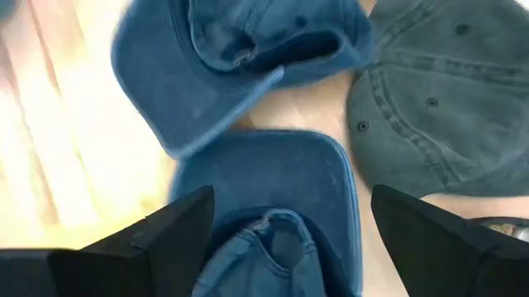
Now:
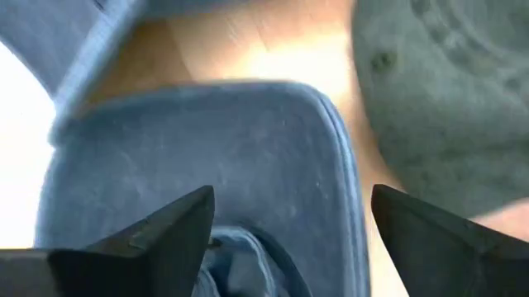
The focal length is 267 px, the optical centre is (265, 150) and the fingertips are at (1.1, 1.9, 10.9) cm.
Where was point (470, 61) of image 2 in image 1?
[403, 129]
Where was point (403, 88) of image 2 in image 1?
[372, 140]
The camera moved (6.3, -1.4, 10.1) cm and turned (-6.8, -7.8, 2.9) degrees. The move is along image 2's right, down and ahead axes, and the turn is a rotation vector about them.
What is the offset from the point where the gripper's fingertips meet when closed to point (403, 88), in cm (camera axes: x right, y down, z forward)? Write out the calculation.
In image 1: (372, 140)
Lens distortion: small, but the shift is too small to rely on once the turn is undone
Depth ≈ 11.7 cm
Right of the camera = (x - centre x) * depth / focal length = (403 - 265) * 11.7 / 267 = 6.0 cm
Down from the camera = (y - centre y) * depth / focal length = (88 - 150) * 11.7 / 267 = -2.7 cm
From the fingertips = (right, down, depth) - fingertips = (6.0, -2.7, 11.7) - (1.1, 1.9, 10.9) = (4.9, -4.6, 0.8) cm
Between the fingers? no
